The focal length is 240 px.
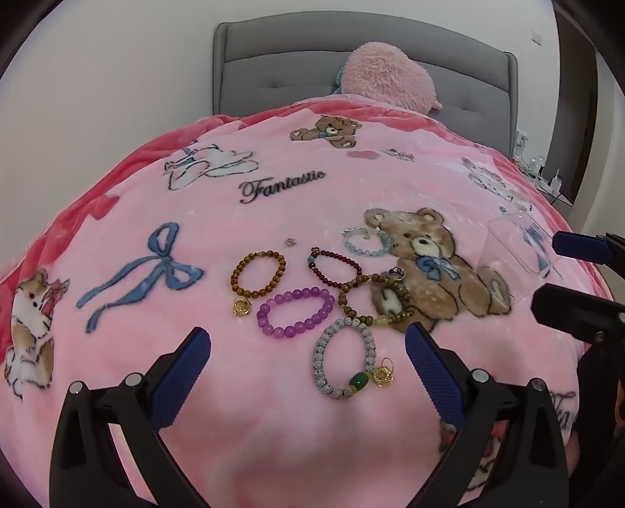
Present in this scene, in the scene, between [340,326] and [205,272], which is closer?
[340,326]

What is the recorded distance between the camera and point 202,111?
3.085 feet

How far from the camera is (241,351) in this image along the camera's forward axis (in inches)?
7.41

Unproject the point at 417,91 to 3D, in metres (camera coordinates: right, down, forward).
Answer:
(0.434, -0.684, 0.707)

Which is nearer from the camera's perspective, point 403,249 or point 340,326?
point 340,326

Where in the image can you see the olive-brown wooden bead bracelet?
(377, 301)

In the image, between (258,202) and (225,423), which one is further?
(258,202)

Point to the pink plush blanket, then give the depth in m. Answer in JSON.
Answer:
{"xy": [242, 410], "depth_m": 0.148}

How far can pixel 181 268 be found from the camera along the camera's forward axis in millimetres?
254

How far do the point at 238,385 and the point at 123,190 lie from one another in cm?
49.3

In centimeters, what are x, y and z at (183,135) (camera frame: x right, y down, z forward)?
(-39.5, -39.8, 60.1)

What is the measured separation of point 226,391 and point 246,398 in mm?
17

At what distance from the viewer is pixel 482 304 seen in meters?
0.221

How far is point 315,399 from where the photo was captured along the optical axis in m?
0.157

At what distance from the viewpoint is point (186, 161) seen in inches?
18.80

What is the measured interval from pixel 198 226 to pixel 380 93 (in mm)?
845

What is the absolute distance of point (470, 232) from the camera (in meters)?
0.317

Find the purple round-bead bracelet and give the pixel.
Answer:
[297,313]

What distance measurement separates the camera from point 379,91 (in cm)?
71.9

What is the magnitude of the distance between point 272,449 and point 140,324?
6.55 inches

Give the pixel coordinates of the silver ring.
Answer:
(395, 274)
